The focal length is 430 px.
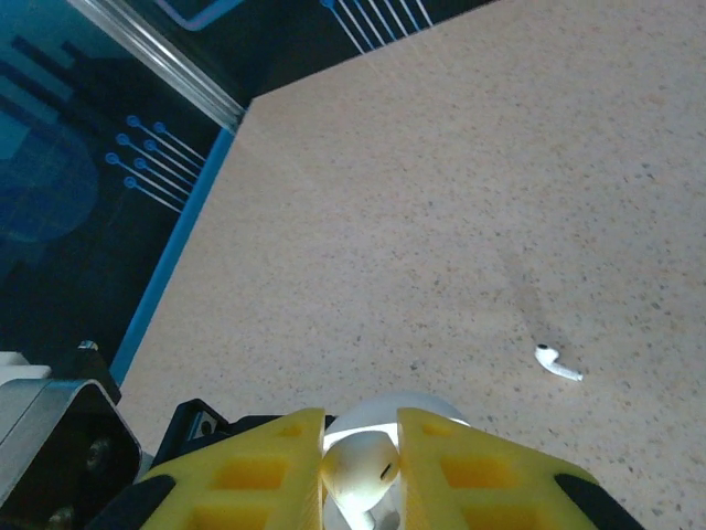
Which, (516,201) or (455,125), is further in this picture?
(455,125)

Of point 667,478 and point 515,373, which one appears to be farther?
point 515,373

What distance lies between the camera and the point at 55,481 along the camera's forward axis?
97 mm

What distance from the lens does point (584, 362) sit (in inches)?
10.64

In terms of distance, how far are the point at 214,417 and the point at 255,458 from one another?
12.4cm

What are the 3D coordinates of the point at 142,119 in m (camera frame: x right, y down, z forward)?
(-0.353, -0.249, 0.713)

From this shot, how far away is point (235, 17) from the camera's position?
0.62 meters

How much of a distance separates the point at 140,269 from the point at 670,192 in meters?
0.71

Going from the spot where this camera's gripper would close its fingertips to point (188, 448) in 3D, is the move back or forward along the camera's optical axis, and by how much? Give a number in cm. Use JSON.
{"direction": "forward", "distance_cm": 6.6}

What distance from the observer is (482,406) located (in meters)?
0.30

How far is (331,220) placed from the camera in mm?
486

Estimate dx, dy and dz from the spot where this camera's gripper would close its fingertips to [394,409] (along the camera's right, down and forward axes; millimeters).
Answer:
(10, 6, 32)

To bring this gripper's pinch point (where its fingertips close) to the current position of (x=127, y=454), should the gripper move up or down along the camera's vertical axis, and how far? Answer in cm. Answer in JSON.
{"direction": "down", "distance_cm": 1.9}

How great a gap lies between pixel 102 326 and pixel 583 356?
666mm

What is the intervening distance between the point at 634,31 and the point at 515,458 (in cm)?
42.2

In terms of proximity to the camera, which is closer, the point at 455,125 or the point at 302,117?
the point at 455,125

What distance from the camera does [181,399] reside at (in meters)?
0.51

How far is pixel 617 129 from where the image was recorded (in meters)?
0.33

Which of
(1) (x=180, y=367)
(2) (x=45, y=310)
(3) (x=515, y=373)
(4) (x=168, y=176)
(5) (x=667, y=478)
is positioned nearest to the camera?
(5) (x=667, y=478)

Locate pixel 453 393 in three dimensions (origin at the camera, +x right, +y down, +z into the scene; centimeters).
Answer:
(7.2, 9.0, 31.2)

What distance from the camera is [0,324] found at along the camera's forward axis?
1.875 feet

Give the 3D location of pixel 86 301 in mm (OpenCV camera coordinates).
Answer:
(-407, 49, 649)

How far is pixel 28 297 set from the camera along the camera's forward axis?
0.59m

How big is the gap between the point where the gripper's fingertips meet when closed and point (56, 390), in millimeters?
76

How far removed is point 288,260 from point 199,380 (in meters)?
0.17

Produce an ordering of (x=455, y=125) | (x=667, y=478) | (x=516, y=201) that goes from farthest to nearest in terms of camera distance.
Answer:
1. (x=455, y=125)
2. (x=516, y=201)
3. (x=667, y=478)

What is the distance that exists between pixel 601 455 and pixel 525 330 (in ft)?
0.29
